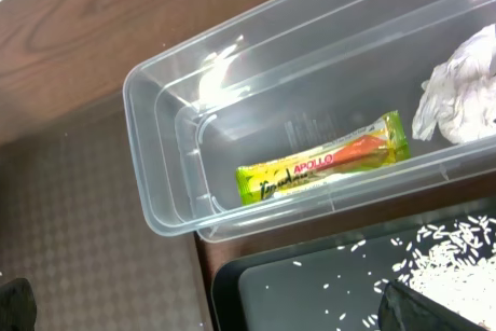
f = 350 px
the green-yellow sachet wrapper at (319,168) ahead of fingertips along the gripper's pointing direction: 192 mm
the green-yellow sachet wrapper at (319,168) side-to-side offset from the fingertips: Right: 94 mm
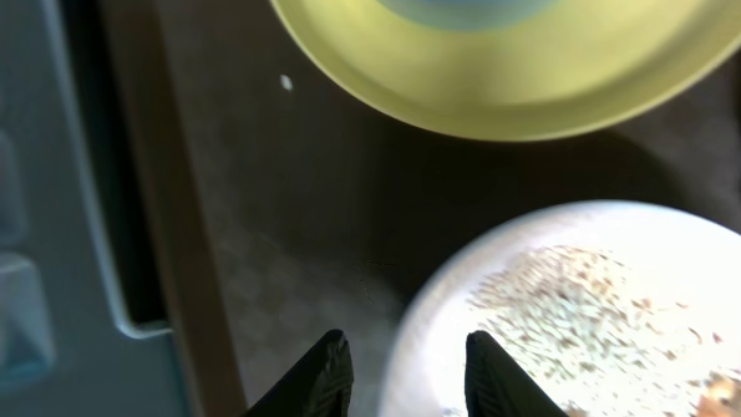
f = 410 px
the brown serving tray at (169,210) ahead of fingertips along the gripper's pointing direction: 76 mm
the yellow plate at (523,74) side-to-side offset from the fingertips: Right: 44 mm
